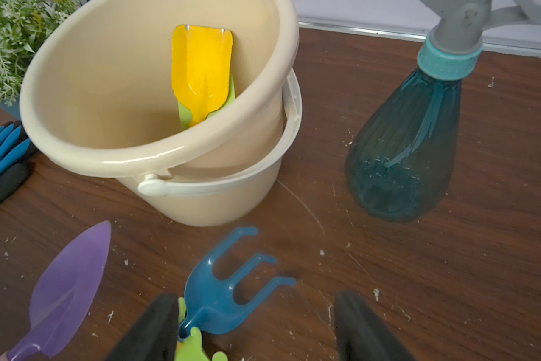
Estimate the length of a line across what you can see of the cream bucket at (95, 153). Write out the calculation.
Real size ≈ 23.6 cm
Edge pixels: (63, 23), (298, 132)
Apparent size = √((298 − 63)² + (132 − 23)²) = 259 px
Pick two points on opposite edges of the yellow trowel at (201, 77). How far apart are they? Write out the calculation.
Real size ≈ 7.2 cm
Edge pixels: (171, 78), (232, 76)
Apparent size = √((232 − 171)² + (78 − 76)²) = 61 px
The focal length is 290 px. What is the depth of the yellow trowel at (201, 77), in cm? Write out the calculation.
Depth = focal length × real size ÷ apparent size = 290 × 7.2 ÷ 61 = 34.2 cm
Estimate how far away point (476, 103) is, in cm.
37.2
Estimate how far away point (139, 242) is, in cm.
33.9
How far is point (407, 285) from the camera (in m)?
0.270
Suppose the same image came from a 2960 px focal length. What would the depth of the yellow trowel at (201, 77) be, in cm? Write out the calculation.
Depth = focal length × real size ÷ apparent size = 2960 × 7.2 ÷ 61 = 349.4 cm
